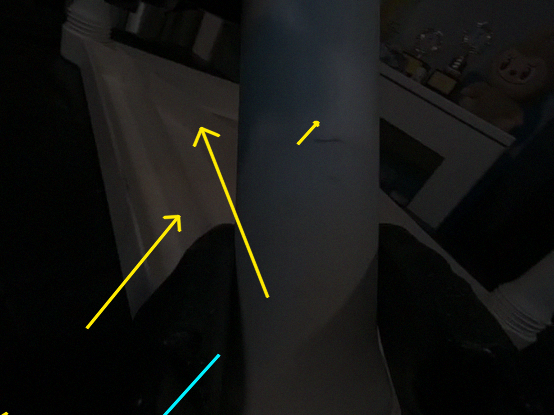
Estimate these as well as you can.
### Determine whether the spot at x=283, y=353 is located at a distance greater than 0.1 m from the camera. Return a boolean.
false

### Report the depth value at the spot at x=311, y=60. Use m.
0.090

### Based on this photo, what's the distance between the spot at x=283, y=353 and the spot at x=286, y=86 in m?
0.067

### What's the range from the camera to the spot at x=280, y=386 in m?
0.079

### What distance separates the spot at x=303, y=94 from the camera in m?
0.089

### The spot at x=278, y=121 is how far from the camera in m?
0.091

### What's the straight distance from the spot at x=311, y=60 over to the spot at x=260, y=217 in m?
0.043

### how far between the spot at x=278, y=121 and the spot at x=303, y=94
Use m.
0.009

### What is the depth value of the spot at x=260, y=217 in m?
0.088

